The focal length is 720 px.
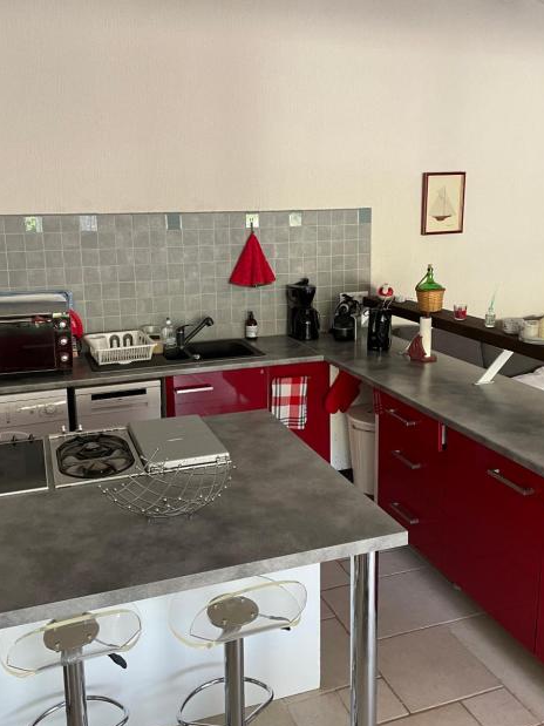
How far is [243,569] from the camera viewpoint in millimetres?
1675

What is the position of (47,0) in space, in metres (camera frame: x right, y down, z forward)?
(-1.13, -1.82, 3.55)

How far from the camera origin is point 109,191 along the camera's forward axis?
12.6 feet

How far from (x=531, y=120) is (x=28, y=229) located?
3.18m

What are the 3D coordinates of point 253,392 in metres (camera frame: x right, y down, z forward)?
(-0.10, 0.15, 3.81)

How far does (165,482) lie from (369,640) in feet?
2.30

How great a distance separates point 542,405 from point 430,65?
93.2 inches

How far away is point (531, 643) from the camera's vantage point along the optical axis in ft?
8.66

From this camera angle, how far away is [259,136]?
159 inches

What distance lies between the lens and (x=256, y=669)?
2.52 m

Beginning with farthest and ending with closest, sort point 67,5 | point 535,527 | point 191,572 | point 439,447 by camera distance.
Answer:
1. point 67,5
2. point 439,447
3. point 535,527
4. point 191,572

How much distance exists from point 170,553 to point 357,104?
3.25 m

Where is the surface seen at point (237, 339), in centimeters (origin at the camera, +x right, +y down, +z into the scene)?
(-20, -14, 425)

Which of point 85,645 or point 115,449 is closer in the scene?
point 85,645

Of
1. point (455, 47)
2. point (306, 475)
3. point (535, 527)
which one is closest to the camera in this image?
point (306, 475)

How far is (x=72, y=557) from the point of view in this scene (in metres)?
1.70

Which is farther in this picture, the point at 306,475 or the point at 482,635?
the point at 482,635

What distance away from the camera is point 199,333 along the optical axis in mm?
4189

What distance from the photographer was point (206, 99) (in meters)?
3.92

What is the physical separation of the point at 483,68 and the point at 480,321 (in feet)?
6.26

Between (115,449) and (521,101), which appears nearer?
(115,449)

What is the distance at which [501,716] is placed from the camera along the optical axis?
2.54m

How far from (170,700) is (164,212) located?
2502mm
